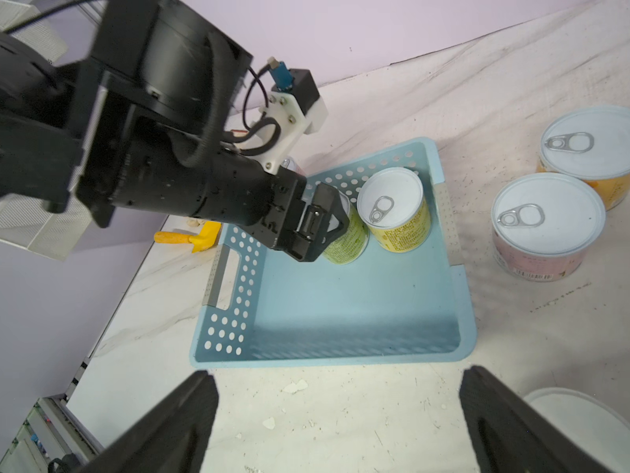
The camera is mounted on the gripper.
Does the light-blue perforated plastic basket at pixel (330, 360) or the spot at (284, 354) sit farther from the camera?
the spot at (284, 354)
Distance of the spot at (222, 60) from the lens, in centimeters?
approximately 14.7 centimeters
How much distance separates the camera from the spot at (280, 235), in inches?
approximately 9.0 inches
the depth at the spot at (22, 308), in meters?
approximately 0.574 meters
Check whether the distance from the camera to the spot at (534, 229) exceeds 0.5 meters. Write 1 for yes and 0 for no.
0
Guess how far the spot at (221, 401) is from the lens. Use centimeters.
approximately 36.7 centimeters
